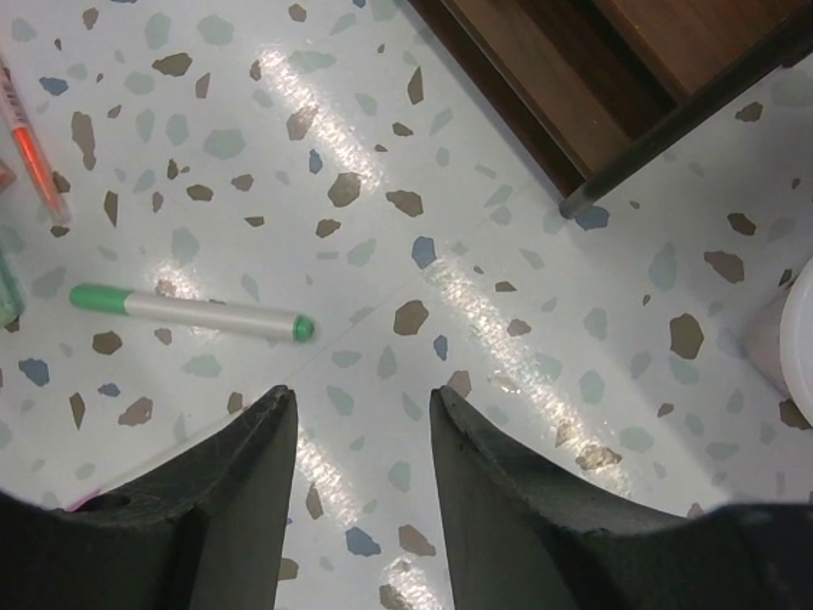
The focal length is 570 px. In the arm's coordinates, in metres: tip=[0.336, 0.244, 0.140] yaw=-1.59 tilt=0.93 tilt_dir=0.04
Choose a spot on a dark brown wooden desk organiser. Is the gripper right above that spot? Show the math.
Dark brown wooden desk organiser: at (601, 70)
Spot straight below the gripper: (385, 381)
Gap right in the picture ≈ 0.089 m
Gap up in the picture ≈ 0.125 m
Picture right, in the arm's axes = (cos(yaw), sin(yaw)) = (cos(-1.59), sin(-1.59)) = (-0.019, -1.000)
Picture up, in the arm's axes = (-sin(yaw), cos(yaw)) = (1.000, -0.019)
Move = gap right · picture right + gap up · picture up = 0.089 · (-0.019, -1.000) + 0.125 · (1.000, -0.019) = (0.123, -0.091) m
Goal = tip + move = (0.336, 0.244) + (0.123, -0.091) = (0.459, 0.153) m
Distance to move = √(0.123² + (-0.091)²) = 0.153 m
Lined up (within 0.02 m)? 0.153 ≥ 0.02, so no
